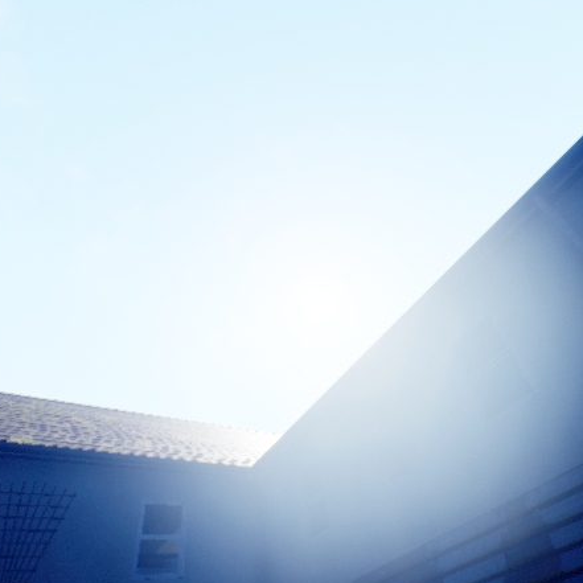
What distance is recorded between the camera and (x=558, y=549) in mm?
4277

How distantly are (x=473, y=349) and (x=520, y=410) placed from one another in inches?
364

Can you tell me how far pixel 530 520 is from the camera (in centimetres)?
465

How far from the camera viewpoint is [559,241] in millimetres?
5571

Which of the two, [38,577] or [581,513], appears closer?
[581,513]

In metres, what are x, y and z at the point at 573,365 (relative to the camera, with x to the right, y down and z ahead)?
(3.52, 0.93, 4.84)

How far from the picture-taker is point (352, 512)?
296 inches

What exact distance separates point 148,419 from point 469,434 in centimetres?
1258

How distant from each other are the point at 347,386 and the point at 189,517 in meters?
4.88

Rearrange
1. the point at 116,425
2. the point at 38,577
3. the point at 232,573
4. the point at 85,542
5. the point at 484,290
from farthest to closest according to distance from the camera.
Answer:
1. the point at 116,425
2. the point at 232,573
3. the point at 85,542
4. the point at 38,577
5. the point at 484,290

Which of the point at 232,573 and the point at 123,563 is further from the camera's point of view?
the point at 232,573

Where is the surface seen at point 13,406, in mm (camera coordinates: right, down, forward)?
(-7819, 3385, 12848)

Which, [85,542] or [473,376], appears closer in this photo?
[473,376]

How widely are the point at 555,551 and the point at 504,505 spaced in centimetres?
78

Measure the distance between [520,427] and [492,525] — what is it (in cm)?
134

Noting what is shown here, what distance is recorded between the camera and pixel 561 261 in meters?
5.45

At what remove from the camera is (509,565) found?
4.69 m

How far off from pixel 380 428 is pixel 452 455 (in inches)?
69.4

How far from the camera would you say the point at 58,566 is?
8.04m

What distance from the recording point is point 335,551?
7.59m

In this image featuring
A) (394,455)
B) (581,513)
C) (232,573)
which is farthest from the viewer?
(232,573)

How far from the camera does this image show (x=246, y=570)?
9381 mm

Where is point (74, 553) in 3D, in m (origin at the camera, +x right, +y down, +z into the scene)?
(-4.13, 5.10, 8.29)
